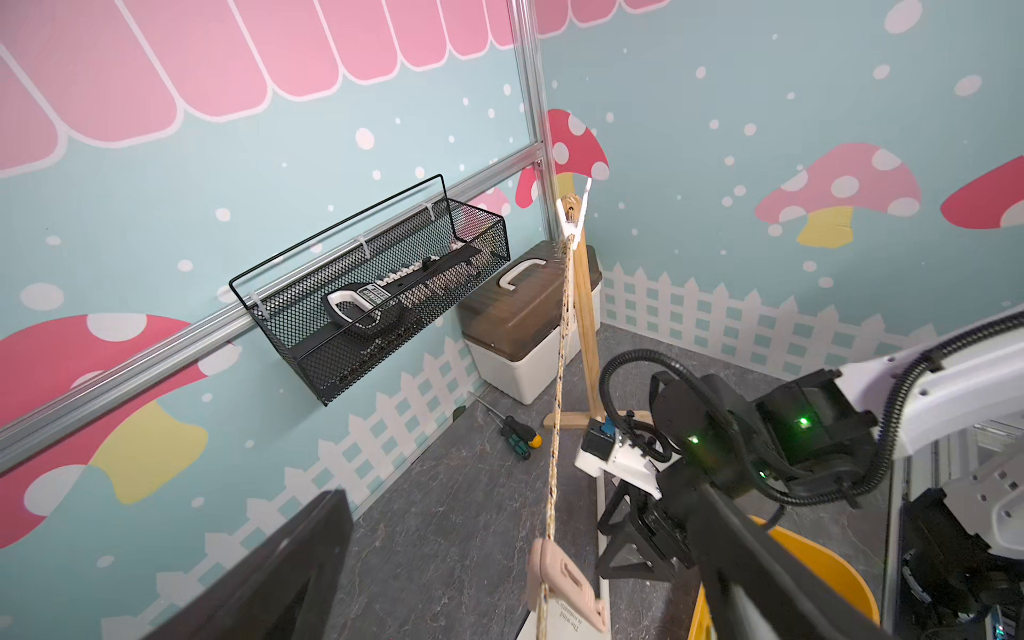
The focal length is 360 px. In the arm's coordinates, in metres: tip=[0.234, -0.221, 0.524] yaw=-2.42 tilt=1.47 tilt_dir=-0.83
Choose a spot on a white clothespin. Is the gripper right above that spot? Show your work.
White clothespin: pixel (570, 228)
Where the gripper would land: below the picture
Offset right in the picture ~ 0.051 m
Offset up in the picture ~ 0.327 m
Picture right, in the arm's axes = (cos(yaw), sin(yaw)) = (cos(-2.42), sin(-2.42)) = (-0.751, -0.661)
Picture up, in the arm's axes = (-sin(yaw), cos(yaw)) = (0.661, -0.751)
Move = offset right * picture right + offset up * picture up = 0.051 * (-0.751, -0.661) + 0.327 * (0.661, -0.751) = (0.178, -0.279) m
Target = tip + move = (0.234, -0.221) + (0.178, -0.279) = (0.412, -0.500) m
Distance to move = sqrt(0.178**2 + (-0.279)**2) = 0.331 m
Lined up (within 0.02 m)? 0.331 >= 0.02, so no
